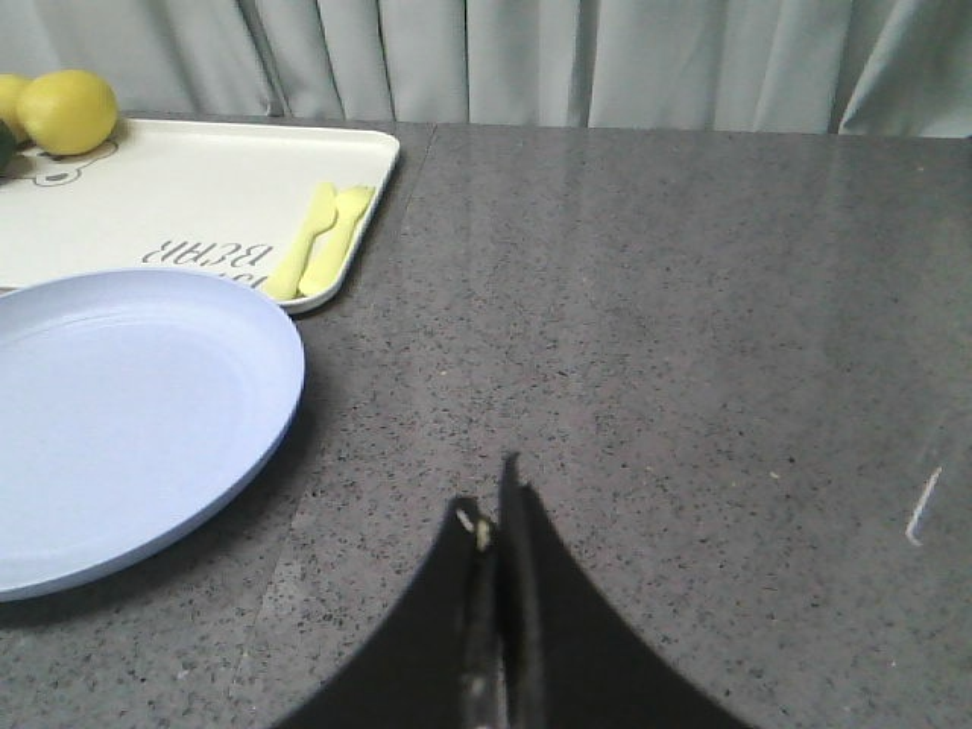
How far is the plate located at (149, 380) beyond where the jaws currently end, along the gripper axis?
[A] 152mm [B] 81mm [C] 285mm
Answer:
[C]
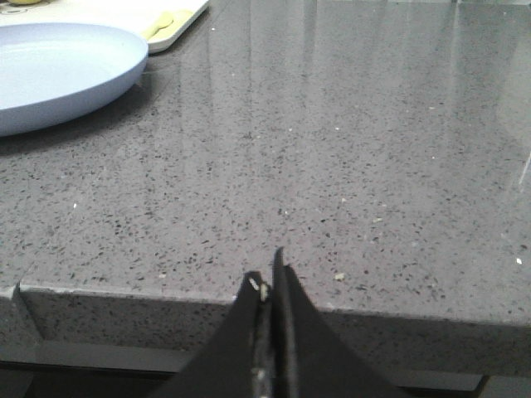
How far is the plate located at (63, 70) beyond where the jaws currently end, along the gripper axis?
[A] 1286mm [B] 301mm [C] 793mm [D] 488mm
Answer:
[B]
